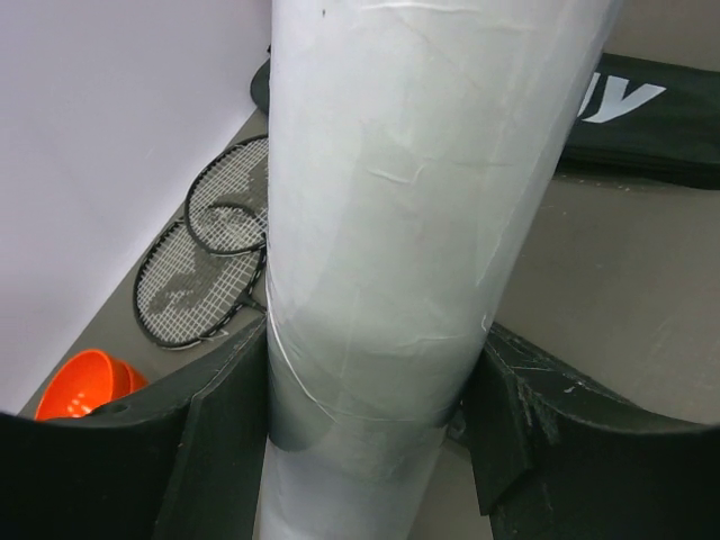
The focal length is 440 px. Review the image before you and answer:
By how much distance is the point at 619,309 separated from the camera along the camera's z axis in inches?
12.04

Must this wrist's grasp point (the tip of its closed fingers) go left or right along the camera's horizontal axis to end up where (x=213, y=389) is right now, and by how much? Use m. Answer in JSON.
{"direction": "left", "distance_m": 0.031}

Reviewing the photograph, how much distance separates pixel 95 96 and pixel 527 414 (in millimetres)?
689

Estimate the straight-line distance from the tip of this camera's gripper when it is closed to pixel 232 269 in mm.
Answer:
405

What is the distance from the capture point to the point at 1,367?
23.32 inches

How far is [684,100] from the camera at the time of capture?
0.345 m

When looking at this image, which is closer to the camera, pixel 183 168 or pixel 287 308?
pixel 287 308

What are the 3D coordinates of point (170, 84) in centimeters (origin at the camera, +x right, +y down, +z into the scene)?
(-29.0, -27.6, 64.6)

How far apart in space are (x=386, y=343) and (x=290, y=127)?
0.046 metres

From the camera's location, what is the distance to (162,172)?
0.674 metres

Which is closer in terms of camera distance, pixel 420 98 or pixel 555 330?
pixel 420 98

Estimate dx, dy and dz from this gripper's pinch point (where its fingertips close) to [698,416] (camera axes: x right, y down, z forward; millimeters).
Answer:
(195, 67, 107)

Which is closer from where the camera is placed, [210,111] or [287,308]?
[287,308]

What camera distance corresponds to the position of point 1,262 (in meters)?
0.561

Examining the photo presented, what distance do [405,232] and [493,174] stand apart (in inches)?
0.71

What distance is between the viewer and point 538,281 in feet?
1.126

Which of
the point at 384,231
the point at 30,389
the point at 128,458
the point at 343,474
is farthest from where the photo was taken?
the point at 30,389

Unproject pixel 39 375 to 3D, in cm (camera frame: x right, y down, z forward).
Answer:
(-47.0, 15.0, 62.6)

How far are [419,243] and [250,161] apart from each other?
23.12 inches

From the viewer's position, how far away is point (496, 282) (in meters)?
0.094

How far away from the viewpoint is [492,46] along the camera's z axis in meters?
0.066

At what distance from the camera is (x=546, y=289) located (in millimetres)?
337

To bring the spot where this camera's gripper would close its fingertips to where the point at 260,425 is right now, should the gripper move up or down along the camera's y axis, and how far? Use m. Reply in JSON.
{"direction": "down", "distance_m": 0.024}

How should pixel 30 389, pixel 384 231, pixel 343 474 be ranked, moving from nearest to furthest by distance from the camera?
pixel 384 231 < pixel 343 474 < pixel 30 389

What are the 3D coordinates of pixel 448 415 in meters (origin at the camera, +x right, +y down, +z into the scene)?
(0.022, 0.038, 0.116)

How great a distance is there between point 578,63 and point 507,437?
74 mm
